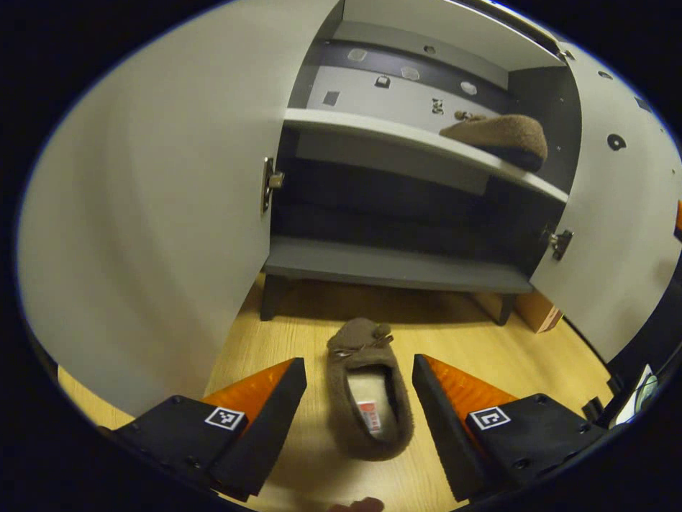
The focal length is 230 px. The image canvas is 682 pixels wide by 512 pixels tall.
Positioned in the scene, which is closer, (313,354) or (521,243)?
(313,354)

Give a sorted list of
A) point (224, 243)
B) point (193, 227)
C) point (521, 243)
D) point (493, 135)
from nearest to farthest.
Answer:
point (193, 227) → point (224, 243) → point (493, 135) → point (521, 243)

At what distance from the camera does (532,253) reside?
342 mm

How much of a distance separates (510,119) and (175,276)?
15.48 inches

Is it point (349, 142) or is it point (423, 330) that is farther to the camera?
point (349, 142)

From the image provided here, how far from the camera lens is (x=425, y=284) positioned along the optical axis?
34.0 cm

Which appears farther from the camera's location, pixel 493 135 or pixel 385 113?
pixel 385 113

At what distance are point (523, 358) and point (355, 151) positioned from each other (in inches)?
25.72

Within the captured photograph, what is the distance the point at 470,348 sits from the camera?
35.6 centimetres

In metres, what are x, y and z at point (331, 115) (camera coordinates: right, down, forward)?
(-0.015, -0.186, 0.222)

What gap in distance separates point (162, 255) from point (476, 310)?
1.870 feet

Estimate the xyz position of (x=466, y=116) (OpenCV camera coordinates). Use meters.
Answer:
(0.202, -0.268, 0.274)

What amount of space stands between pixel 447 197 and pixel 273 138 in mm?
488

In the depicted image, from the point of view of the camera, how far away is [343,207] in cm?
56.5

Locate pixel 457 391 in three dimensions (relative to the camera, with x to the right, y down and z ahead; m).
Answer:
(0.058, 0.079, 0.087)

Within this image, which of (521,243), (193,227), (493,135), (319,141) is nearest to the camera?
(193,227)

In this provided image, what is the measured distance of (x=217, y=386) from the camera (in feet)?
0.76

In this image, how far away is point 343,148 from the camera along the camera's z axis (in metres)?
0.49

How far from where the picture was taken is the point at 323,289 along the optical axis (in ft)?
1.49

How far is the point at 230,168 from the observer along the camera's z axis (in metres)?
0.15

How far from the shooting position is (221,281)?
17.8 cm

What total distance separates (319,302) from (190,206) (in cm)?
34.3

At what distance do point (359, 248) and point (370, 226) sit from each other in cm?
11.7
